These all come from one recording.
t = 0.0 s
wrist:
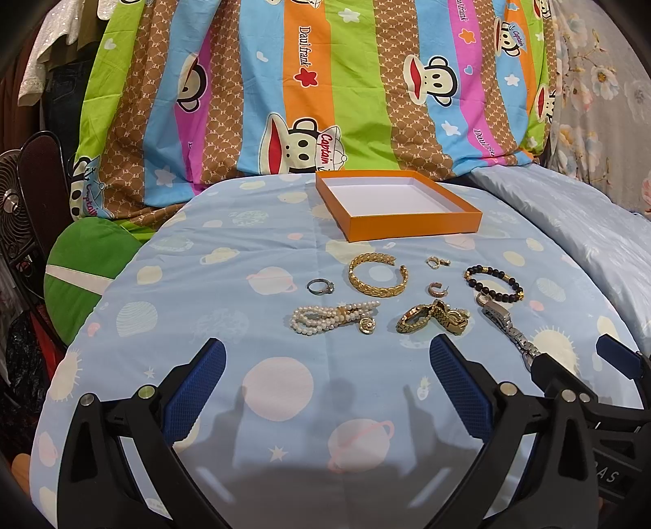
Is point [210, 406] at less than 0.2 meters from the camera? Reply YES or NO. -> YES
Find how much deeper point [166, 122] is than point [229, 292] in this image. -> 0.236 meters
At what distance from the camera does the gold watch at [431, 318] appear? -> 0.194 meters
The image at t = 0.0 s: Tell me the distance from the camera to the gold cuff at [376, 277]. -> 0.238 meters
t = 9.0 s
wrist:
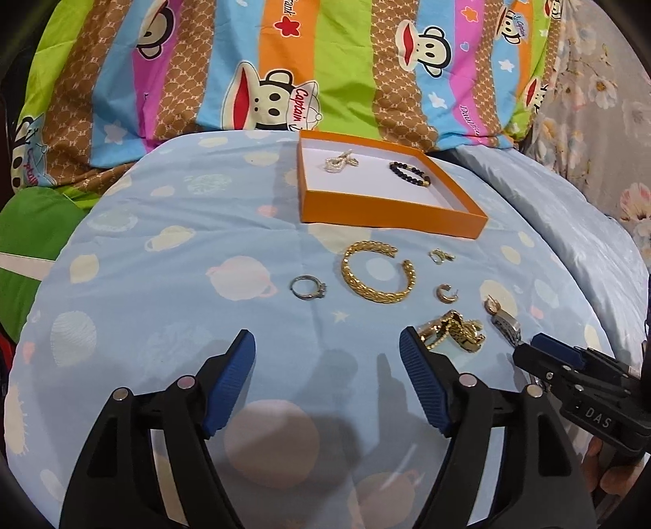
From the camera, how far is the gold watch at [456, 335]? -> 0.155 meters
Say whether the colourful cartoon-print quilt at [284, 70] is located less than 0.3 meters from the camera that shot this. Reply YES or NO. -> NO
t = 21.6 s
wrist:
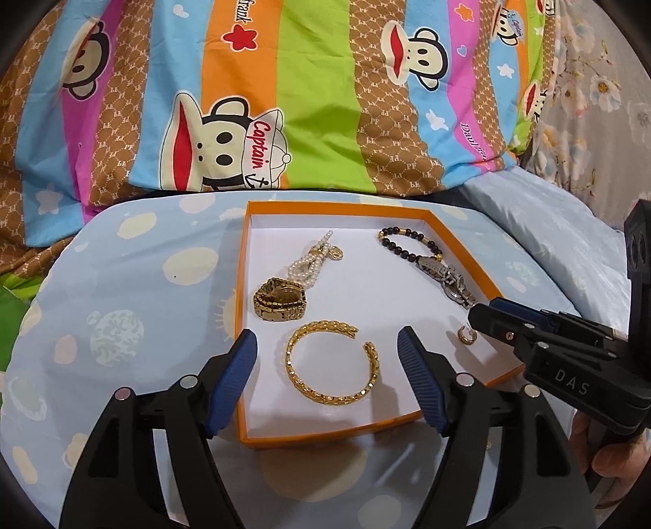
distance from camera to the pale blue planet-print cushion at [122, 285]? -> 0.162 meters
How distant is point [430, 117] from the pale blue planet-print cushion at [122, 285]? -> 0.605 meters
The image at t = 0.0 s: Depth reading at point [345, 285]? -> 0.229 meters
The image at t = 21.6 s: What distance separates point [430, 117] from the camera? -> 0.450 meters
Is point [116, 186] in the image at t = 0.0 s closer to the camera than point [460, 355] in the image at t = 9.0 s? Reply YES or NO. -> NO
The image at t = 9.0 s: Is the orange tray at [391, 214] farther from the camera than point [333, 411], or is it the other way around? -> the orange tray at [391, 214]
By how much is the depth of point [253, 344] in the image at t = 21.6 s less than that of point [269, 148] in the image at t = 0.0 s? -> 0.443 meters
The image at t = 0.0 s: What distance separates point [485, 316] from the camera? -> 0.191 meters
